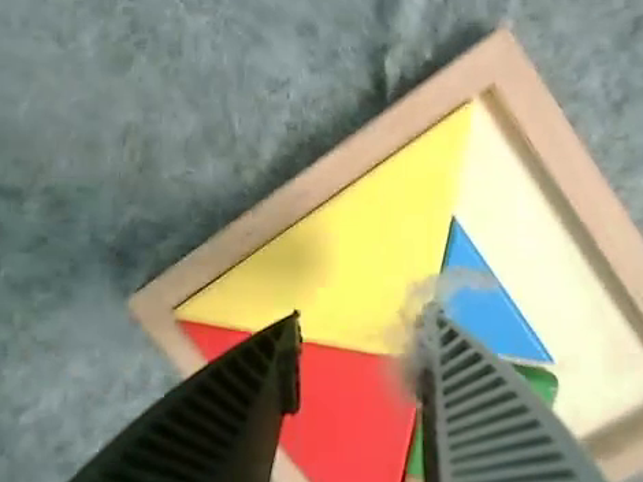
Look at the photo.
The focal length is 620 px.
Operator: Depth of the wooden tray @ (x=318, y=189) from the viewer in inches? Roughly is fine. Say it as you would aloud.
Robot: six inches
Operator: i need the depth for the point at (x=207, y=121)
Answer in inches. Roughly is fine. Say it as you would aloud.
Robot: six inches
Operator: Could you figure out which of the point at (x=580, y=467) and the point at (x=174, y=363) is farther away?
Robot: the point at (x=174, y=363)
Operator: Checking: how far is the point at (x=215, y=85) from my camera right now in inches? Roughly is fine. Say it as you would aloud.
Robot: six inches
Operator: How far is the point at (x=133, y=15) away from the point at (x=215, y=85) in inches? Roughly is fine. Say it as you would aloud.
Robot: one inch
